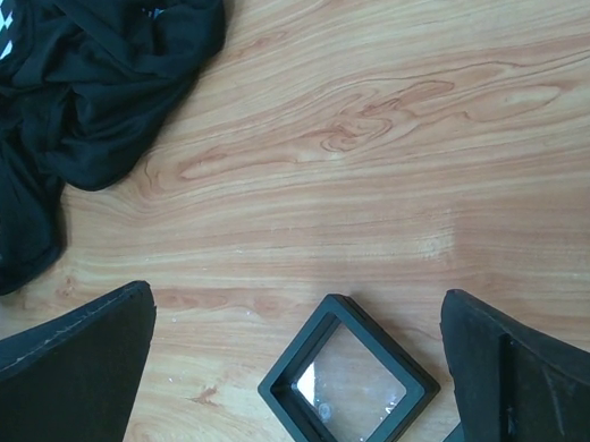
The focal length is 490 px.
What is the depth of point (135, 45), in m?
0.351
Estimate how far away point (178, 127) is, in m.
0.372
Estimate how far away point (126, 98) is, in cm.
35.3
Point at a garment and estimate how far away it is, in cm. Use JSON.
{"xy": [117, 31], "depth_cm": 34.9}
